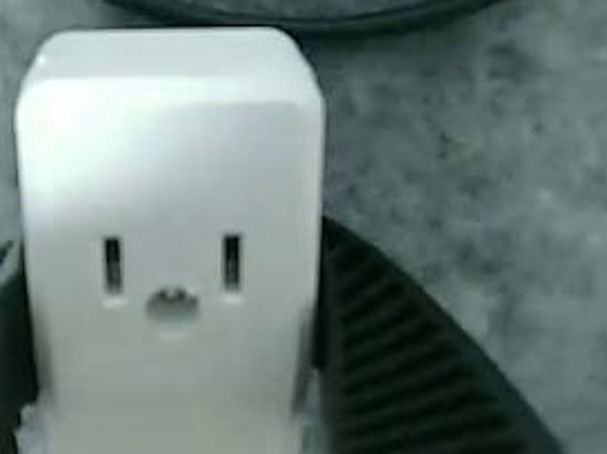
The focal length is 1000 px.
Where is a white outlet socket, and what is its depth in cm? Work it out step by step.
Position in the image: (170, 199)
Edges: (25, 259), (319, 259)
Size in pixels = 319 - 25 = 294 px
True size ≈ 3.1 cm
Depth = focal length × true size / size in pixels = 1000 × 3.1 / 294 = 10.5 cm
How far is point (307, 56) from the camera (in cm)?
14.0
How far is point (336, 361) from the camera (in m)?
0.100
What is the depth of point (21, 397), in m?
0.108
